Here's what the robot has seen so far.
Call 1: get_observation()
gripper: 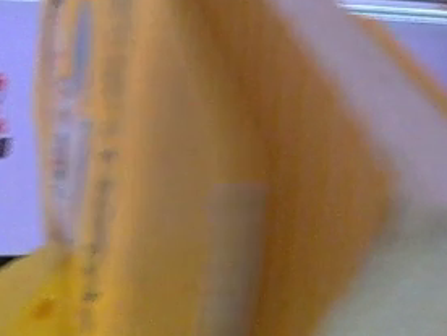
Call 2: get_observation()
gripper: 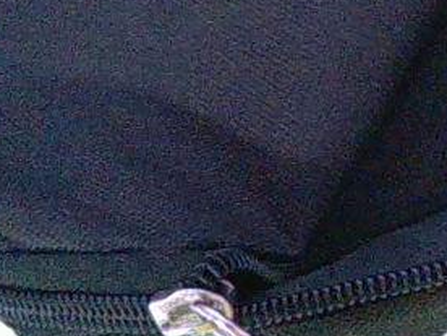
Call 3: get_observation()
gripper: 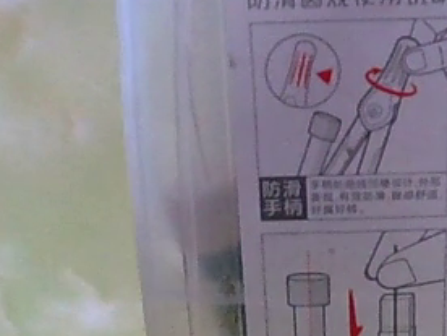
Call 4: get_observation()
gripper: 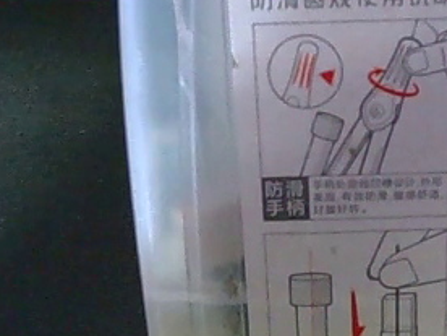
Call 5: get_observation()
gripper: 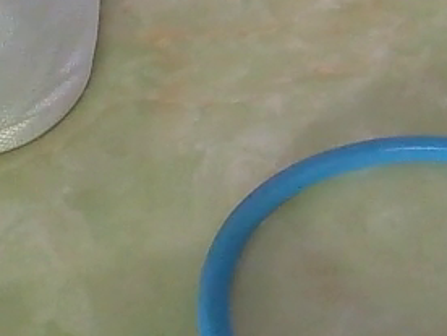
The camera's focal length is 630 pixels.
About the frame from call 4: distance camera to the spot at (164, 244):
78 millimetres
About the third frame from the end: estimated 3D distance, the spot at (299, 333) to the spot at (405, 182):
21 millimetres
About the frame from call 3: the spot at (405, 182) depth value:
66 millimetres
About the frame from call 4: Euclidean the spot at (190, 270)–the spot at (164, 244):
4 millimetres
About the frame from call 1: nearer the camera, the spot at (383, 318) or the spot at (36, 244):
The spot at (383, 318)
